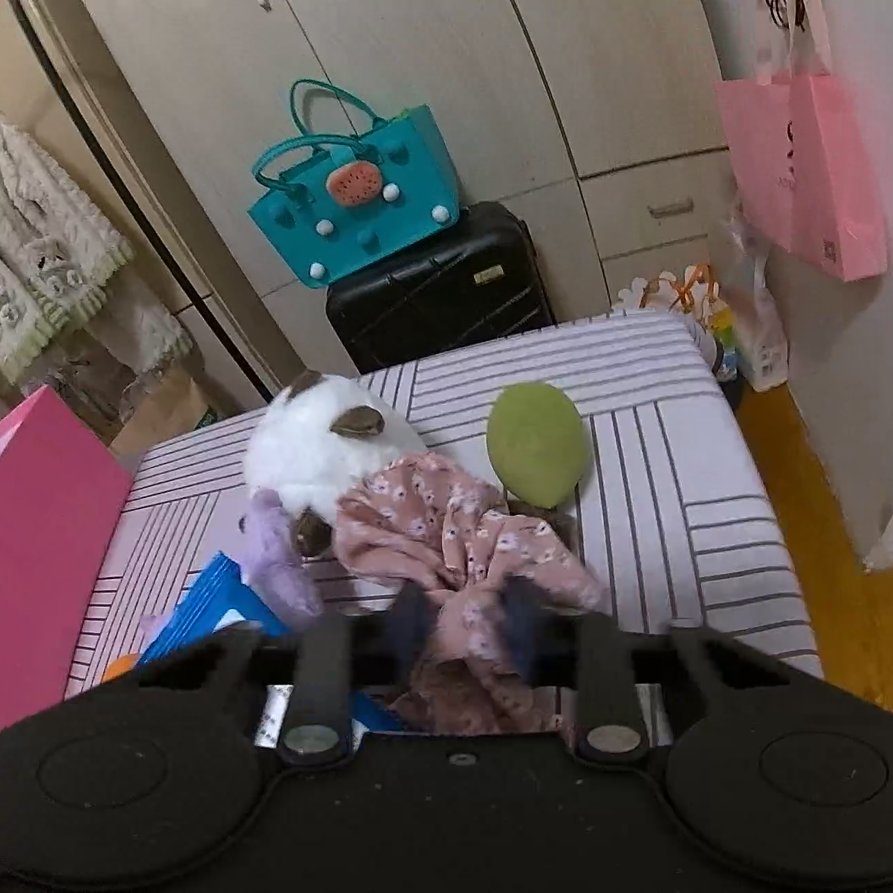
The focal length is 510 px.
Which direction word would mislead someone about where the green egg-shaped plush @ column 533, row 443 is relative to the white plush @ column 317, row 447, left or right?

left

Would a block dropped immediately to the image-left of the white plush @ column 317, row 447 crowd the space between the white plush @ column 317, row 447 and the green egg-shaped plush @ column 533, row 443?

no

